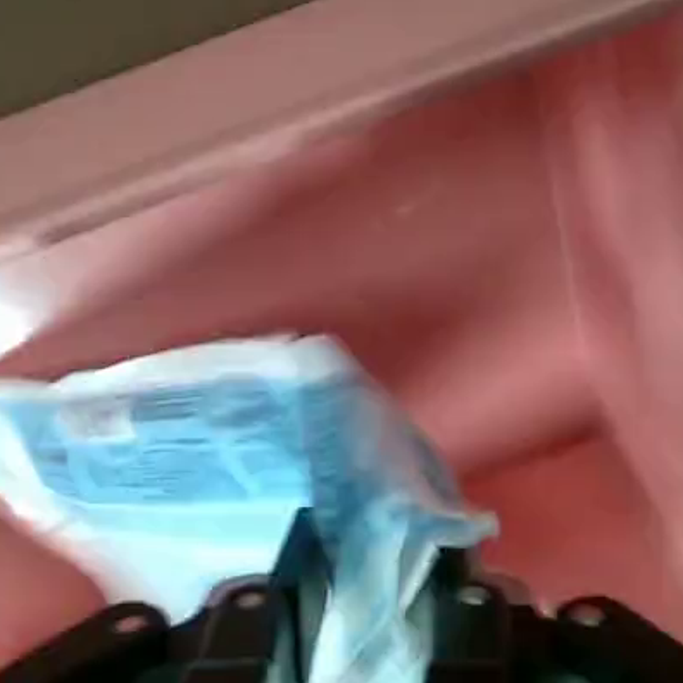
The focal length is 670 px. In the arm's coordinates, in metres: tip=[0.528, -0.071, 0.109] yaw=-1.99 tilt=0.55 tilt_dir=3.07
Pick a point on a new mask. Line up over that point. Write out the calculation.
New mask: pixel (197, 464)
Going straight down, the gripper lands at: (384, 536)
Offset right in the picture ≈ -0.048 m
Offset up in the picture ≈ -0.014 m (measured in the arm's xy plane; from this camera angle, the point appears above the landing spot)
Picture right, in the arm's axes = (cos(yaw), sin(yaw)) = (cos(-1.99), sin(-1.99)) = (-0.407, -0.913)
Picture up, in the arm's axes = (-sin(yaw), cos(yaw)) = (0.913, -0.407)
Move = offset right × picture right + offset up × picture up = -0.048 × (-0.407, -0.913) + (-0.014) × (0.913, -0.407) = (0.007, 0.050) m
Goal = tip + move = (0.528, -0.071) + (0.007, 0.050) = (0.535, -0.021) m
Distance to move = √(0.007² + 0.050²) = 0.050 m
Lined up before moving (within 0.02 m)? 0.050 ≥ 0.02, so no
